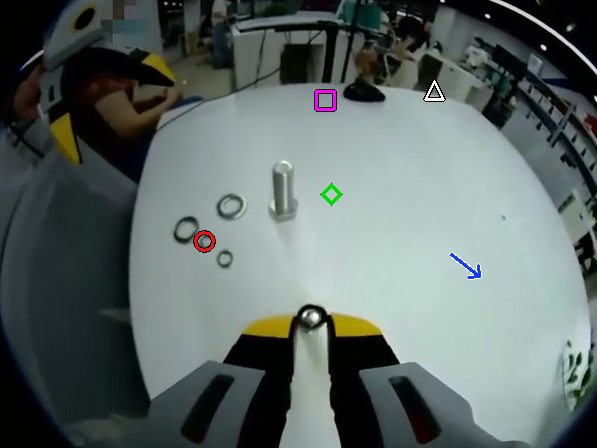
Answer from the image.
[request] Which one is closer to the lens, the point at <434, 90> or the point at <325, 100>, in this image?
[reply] The point at <325, 100>, I think.
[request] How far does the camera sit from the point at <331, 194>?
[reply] Estimated at 254 mm.
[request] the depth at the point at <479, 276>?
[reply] About 198 mm from the camera.
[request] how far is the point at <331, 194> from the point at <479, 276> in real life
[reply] Roughly 238 mm.
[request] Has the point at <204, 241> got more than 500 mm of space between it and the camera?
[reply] no
